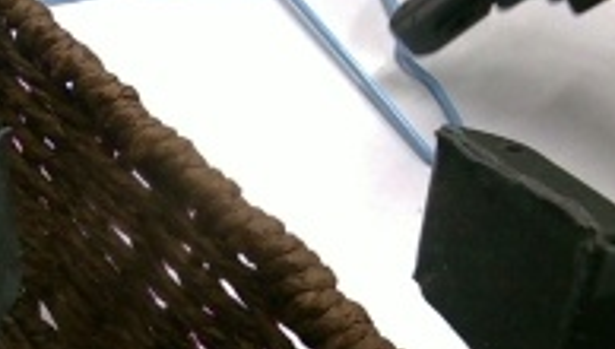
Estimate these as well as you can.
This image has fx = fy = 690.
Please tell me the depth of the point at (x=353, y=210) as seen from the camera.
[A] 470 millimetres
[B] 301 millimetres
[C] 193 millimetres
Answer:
B
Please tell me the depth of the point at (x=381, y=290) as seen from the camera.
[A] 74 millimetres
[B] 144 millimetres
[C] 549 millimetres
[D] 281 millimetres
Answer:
D
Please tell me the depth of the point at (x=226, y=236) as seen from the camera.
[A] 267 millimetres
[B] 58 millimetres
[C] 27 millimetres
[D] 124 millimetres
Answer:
D
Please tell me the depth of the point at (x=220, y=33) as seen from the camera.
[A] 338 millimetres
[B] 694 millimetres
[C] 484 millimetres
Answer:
A
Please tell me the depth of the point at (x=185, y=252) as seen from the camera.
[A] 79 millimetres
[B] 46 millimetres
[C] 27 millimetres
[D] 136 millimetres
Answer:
D
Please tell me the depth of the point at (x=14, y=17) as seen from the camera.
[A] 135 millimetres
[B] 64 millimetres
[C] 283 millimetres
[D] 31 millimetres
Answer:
A
